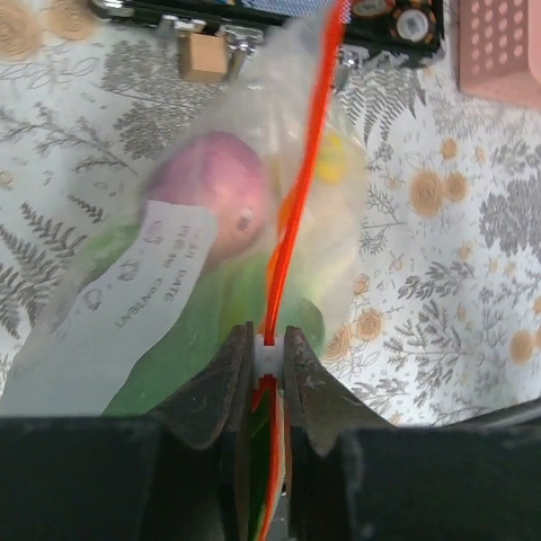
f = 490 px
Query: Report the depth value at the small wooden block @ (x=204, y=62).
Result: About 33.7 centimeters
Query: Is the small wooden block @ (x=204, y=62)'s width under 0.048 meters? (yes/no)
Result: Yes
